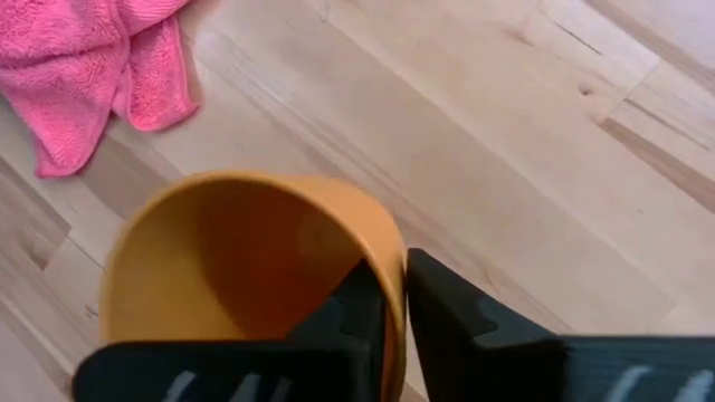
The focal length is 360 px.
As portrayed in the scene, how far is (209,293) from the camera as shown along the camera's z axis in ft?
0.389

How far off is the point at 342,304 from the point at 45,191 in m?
0.298

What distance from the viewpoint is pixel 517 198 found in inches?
7.87

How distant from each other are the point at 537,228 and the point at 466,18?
0.123 m

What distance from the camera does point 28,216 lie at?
26.4cm

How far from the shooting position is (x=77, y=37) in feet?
0.704

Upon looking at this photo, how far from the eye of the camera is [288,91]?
22.2 cm

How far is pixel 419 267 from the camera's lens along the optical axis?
9.0cm

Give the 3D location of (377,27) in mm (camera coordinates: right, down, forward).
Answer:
(7, -102, 210)

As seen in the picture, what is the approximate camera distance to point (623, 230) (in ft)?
0.626

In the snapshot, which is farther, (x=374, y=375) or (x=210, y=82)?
(x=210, y=82)

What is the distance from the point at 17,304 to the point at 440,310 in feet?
1.127

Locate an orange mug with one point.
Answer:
[251,278]

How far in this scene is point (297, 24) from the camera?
21.9cm

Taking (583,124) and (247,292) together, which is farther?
(583,124)

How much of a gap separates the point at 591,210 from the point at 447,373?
16.5 centimetres

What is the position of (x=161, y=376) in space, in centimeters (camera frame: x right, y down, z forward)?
(-2.0, 1.7, 3.6)

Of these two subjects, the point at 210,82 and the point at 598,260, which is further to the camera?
the point at 210,82
